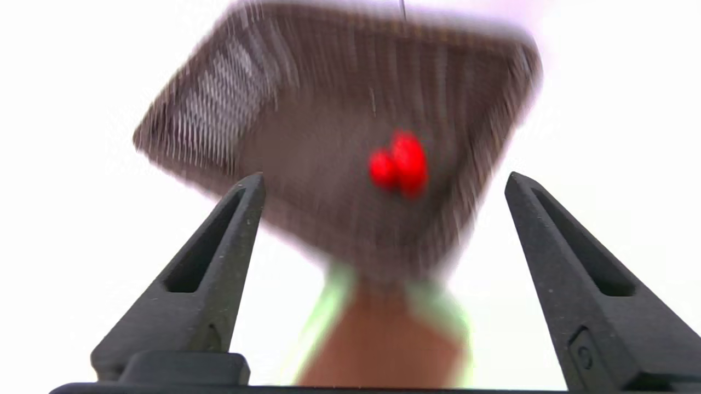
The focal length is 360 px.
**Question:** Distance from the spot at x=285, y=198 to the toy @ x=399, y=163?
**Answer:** Around 12.3 centimeters.

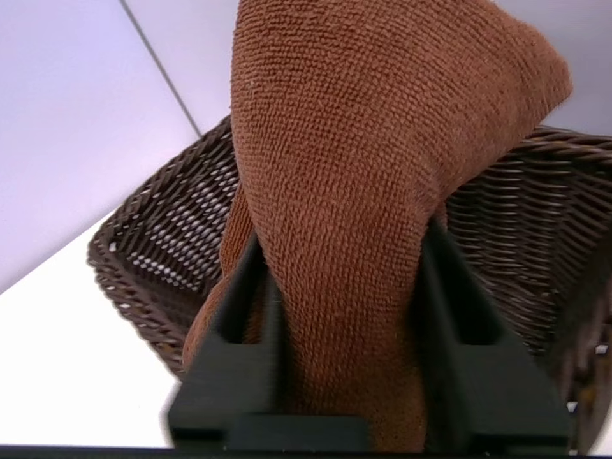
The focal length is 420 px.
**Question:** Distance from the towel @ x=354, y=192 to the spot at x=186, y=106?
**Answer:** Around 55.3 centimeters.

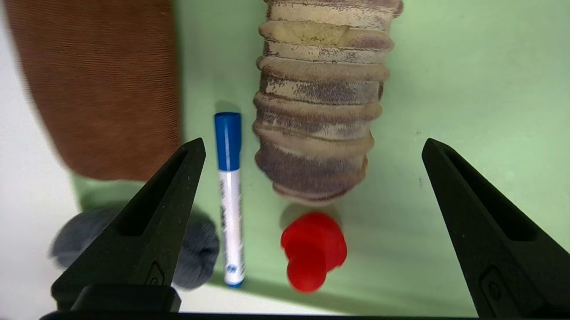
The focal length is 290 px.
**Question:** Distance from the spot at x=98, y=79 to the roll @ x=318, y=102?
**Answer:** Around 14.3 centimeters.

